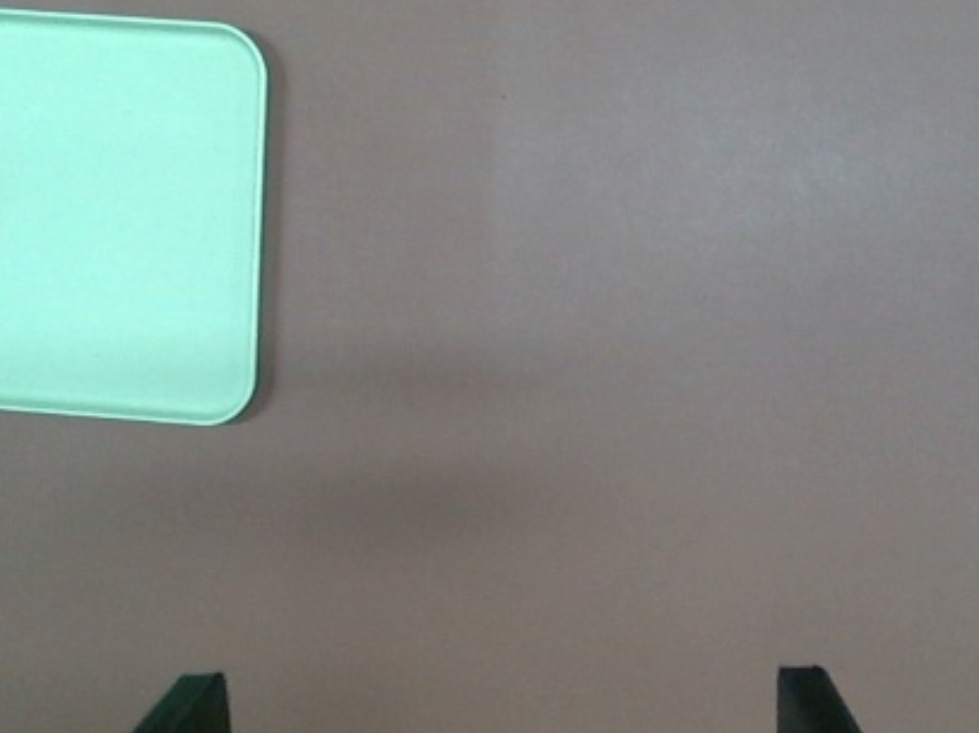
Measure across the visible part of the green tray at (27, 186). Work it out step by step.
True size ~ 26.7 cm
Edge pixels: (9, 408), (35, 12)
Apparent size = sqrt((35 - 9)**2 + (408 - 12)**2) = 397 px
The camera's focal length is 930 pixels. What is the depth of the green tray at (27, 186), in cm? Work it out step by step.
Depth = focal length * true size / apparent size = 930 * 26.7 / 397 = 62.5 cm
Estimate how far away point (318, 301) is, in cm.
62.7
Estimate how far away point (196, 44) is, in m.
0.608
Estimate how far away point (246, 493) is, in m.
0.643
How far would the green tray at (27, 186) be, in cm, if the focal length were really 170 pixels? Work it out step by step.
Depth = focal length * true size / apparent size = 170 * 26.7 / 397 = 11.4 cm
